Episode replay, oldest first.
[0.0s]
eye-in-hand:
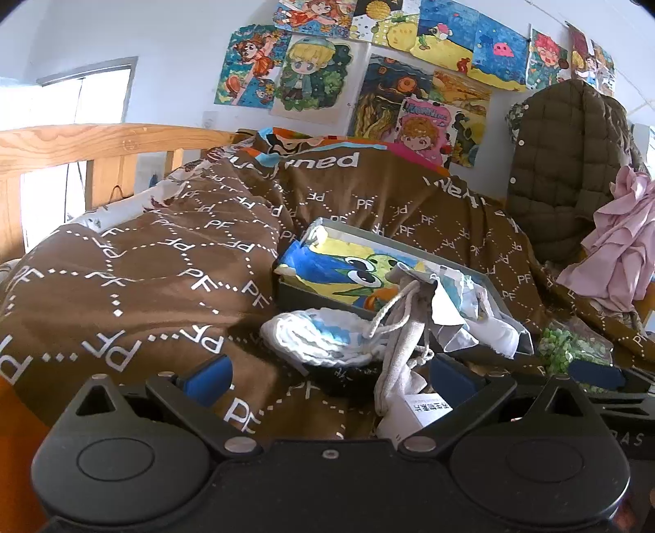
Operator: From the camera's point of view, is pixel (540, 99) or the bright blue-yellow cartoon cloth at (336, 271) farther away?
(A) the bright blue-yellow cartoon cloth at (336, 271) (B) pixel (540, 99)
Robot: B
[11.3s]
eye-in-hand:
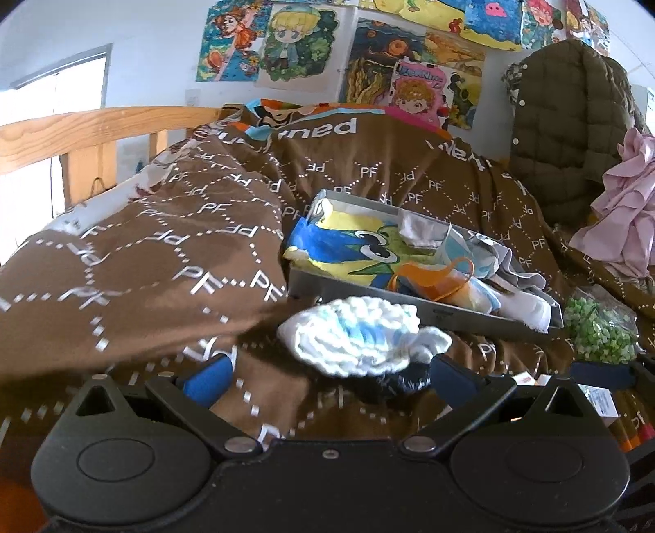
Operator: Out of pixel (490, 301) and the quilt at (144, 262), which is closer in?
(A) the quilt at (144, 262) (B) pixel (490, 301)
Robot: A
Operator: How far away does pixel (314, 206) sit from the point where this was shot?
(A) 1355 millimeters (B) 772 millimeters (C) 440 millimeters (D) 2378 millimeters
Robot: C
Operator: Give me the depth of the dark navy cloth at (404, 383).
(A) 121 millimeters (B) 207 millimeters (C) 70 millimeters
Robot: B
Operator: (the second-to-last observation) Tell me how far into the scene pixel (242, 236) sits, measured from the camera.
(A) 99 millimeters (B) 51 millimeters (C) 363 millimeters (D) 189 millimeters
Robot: C
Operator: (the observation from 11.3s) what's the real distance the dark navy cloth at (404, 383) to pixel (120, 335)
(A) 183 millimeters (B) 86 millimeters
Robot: A
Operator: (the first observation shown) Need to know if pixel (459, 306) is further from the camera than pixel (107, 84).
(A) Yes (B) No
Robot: B
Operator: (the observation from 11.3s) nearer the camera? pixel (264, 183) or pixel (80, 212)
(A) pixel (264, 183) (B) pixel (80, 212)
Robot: B
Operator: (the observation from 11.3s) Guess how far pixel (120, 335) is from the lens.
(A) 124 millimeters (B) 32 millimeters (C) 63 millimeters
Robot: A
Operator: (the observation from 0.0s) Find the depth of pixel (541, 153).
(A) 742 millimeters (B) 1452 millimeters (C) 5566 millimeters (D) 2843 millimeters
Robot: A
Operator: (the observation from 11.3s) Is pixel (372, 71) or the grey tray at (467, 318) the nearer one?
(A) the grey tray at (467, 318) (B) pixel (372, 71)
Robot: A
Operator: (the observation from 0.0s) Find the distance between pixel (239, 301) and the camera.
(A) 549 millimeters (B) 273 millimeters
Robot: B
